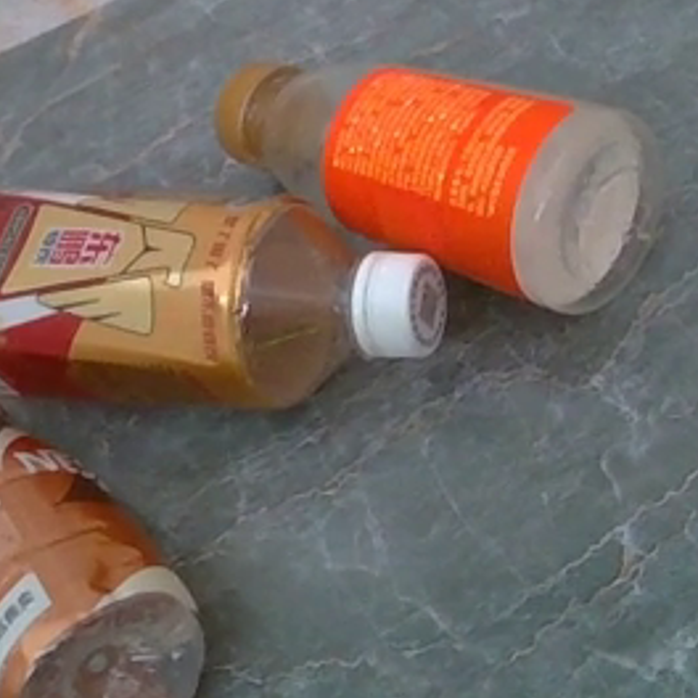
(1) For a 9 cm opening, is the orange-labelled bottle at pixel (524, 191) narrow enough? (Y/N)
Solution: Y
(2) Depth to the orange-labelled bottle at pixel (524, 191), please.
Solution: Approximately 26.8 cm
